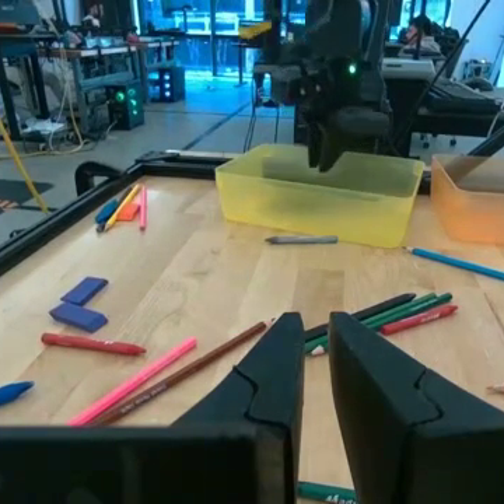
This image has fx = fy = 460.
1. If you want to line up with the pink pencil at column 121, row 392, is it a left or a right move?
left
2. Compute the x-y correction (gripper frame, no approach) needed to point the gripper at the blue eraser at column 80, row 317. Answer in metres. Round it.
0.18 to the left and 0.13 down
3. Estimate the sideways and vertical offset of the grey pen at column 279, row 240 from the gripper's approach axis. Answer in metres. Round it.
0.01 to the left and 0.11 down
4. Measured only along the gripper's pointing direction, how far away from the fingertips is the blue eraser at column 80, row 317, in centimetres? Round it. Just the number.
25
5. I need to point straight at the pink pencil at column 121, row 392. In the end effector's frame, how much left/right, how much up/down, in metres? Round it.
0.12 to the left and 0.14 down
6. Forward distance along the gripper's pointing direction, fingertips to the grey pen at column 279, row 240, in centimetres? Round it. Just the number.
43
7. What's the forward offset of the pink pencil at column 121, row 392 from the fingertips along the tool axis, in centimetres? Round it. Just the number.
17
